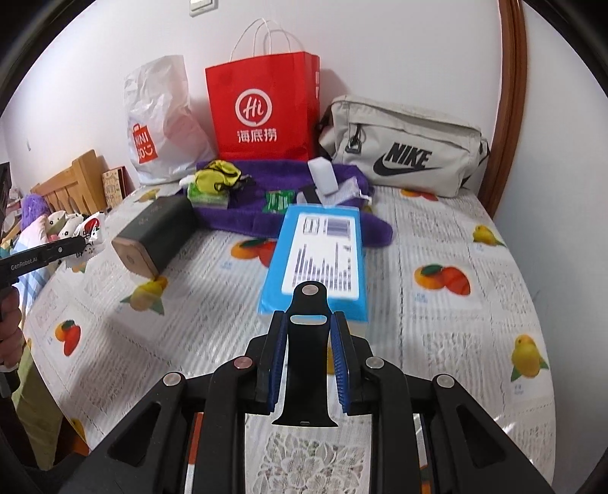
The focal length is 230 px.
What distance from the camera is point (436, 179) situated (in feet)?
1.349

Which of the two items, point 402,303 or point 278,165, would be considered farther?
point 278,165

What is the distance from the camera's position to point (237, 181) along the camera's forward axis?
0.397 m

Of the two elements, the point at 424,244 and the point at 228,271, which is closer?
the point at 228,271

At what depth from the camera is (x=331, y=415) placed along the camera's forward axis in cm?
16.2

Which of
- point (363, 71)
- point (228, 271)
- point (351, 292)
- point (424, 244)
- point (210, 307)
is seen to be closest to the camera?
point (351, 292)

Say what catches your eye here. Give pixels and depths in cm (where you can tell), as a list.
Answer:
- black watch strap (306, 357): 11.2 cm
- packet (89, 230)

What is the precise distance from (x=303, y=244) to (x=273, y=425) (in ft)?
0.558

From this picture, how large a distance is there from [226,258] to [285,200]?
0.152 metres

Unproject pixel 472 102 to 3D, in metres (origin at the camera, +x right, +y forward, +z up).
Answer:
(0.413, 0.385, 0.397)

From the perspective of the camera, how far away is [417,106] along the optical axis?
0.404 meters

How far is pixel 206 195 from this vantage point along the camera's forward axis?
355mm

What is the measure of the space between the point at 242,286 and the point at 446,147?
0.451 m

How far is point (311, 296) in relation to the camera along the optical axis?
0.134 m

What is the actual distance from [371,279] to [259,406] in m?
0.233

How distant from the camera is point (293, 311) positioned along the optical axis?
0.415 feet

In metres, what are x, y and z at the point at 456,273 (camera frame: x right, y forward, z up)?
(0.202, 0.276, -0.021)

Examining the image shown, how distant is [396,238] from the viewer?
1.087 ft
